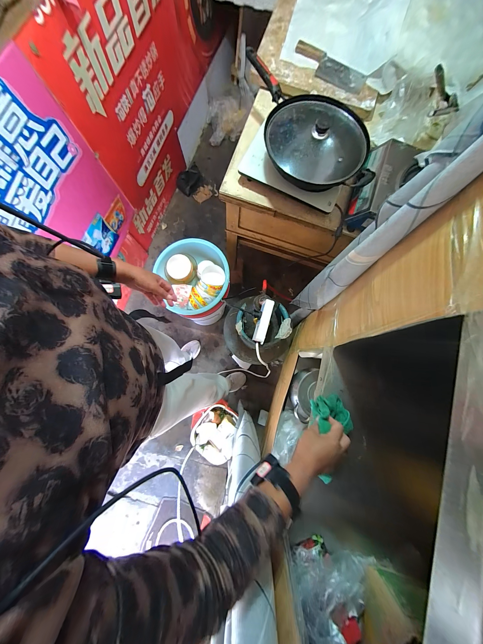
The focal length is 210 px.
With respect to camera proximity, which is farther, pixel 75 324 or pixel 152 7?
pixel 152 7

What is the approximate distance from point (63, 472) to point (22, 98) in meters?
1.060

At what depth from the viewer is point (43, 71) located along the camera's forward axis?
2.177 ft

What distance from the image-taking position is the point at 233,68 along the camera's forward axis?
1616 millimetres

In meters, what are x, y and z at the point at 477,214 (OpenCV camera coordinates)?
(0.250, -0.113, 0.220)

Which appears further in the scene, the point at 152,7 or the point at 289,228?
the point at 152,7

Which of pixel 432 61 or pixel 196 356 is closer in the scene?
pixel 432 61

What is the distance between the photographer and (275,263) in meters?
1.485

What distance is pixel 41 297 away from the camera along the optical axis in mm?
203

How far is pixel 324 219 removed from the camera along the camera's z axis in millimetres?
730

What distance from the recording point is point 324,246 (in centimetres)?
86.5

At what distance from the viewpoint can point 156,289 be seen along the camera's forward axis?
1.814 ft

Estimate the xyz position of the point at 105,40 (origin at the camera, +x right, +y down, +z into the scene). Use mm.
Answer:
(-515, -1063, 784)

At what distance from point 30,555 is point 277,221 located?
90.8cm

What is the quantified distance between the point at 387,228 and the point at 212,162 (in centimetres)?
174.8

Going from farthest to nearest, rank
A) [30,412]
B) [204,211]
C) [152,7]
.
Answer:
[204,211], [152,7], [30,412]

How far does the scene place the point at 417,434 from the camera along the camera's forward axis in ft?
2.124

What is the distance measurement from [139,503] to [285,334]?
136.9 cm

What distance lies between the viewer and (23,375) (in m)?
0.169

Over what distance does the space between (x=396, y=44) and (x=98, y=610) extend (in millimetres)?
1456

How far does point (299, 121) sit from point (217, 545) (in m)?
1.072

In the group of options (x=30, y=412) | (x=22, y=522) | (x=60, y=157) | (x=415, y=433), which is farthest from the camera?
(x=60, y=157)

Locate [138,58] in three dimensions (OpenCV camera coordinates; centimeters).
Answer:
(-46.2, -118.4, 93.1)
